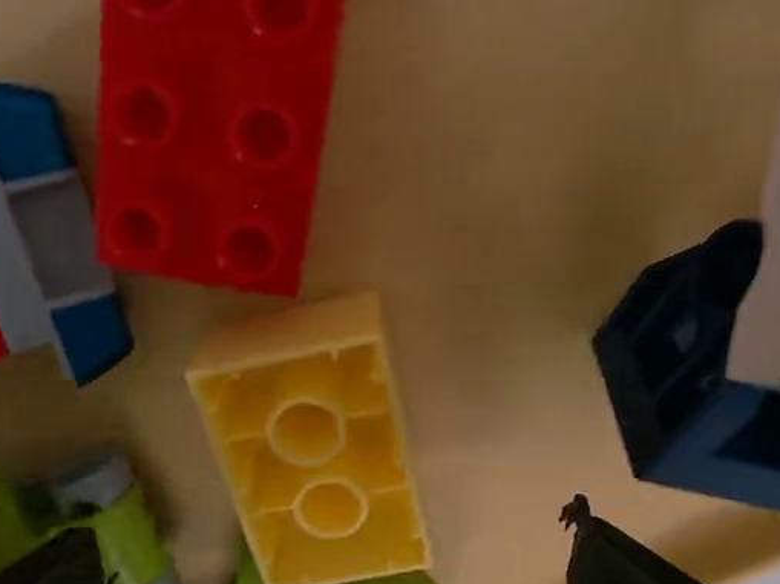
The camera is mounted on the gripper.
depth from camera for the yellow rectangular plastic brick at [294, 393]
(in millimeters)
approximately 96 millimeters

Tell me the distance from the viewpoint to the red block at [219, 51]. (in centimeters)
approximately 8.0 centimeters

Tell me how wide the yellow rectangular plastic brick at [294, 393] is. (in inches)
approximately 1.2 inches

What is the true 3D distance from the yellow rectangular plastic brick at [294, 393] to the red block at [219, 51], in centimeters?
approximately 5.1 centimeters

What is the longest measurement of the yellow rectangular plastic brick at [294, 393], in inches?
approximately 2.0 inches

